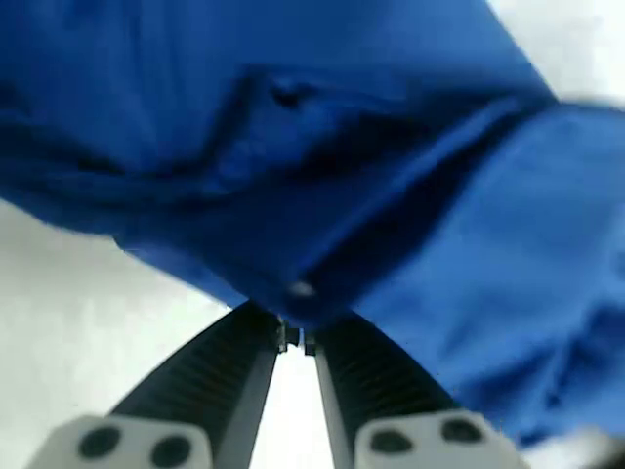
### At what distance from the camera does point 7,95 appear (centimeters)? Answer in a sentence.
The distance from the camera to point 7,95 is 12.7 centimeters.

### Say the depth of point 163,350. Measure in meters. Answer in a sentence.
Measured from the camera, point 163,350 is 0.168 meters away.

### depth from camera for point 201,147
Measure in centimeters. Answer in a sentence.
The camera is separated from point 201,147 by 13.2 centimeters.

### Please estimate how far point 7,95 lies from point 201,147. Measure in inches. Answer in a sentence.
Measured point to point, point 7,95 and point 201,147 are 2.2 inches apart.

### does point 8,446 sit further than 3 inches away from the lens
yes

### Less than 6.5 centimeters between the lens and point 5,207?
no

